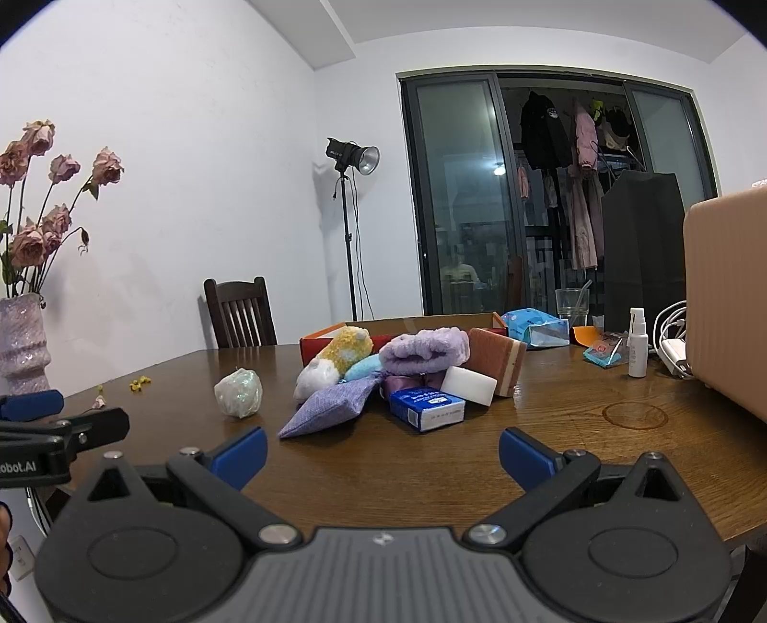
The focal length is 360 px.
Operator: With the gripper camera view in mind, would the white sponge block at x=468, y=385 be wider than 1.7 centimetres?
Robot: Yes
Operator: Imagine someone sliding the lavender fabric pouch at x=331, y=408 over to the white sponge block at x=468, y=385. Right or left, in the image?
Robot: Right
